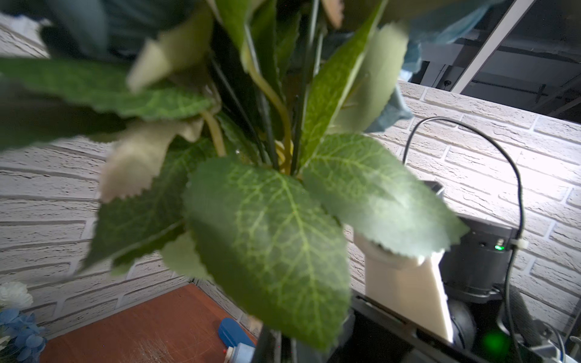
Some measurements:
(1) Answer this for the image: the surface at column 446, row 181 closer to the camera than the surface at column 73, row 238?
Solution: No
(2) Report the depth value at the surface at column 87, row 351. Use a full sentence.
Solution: Measured from the camera, the surface at column 87, row 351 is 452 millimetres away.
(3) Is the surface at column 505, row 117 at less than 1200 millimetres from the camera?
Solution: Yes
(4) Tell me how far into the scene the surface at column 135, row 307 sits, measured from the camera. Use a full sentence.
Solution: Along the camera's viewing axis, the surface at column 135, row 307 is 601 millimetres out.
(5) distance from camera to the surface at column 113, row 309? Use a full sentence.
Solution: The estimated depth of the surface at column 113, row 309 from the camera is 577 millimetres.
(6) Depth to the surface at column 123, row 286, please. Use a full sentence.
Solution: Seen from the camera, the surface at column 123, row 286 lies at a depth of 594 millimetres.
